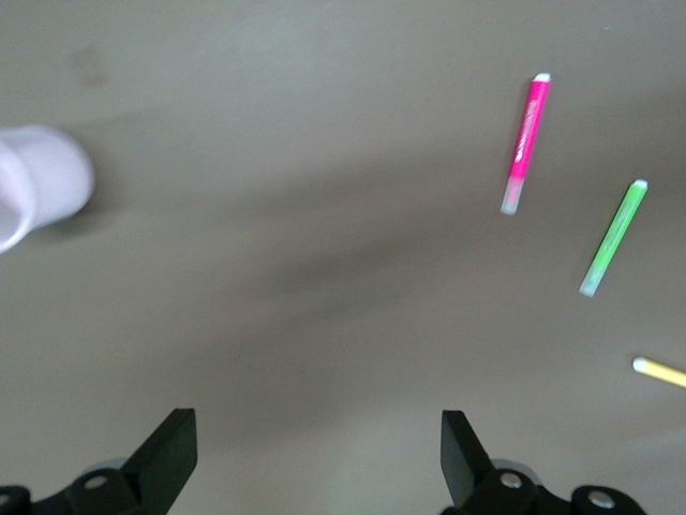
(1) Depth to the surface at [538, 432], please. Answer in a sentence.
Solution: It's about 558 mm away.
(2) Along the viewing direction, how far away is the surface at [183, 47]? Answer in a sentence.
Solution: That's 347 mm.
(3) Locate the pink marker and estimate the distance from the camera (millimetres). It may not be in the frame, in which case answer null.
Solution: [525, 143], 404 mm
